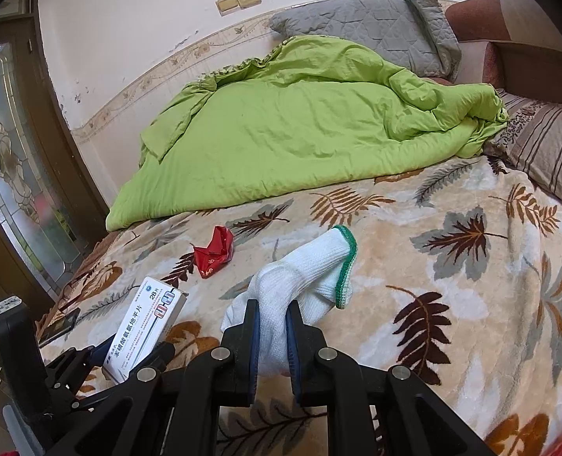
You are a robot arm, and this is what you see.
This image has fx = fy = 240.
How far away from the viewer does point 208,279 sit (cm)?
It's 35.7 centimeters away.
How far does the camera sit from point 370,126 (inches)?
Estimated at 21.7 inches.
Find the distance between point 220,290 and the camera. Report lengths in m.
0.324 meters or so.
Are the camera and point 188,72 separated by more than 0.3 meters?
Yes
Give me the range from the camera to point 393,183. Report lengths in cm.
43.8 centimeters or so.
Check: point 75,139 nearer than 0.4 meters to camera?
No
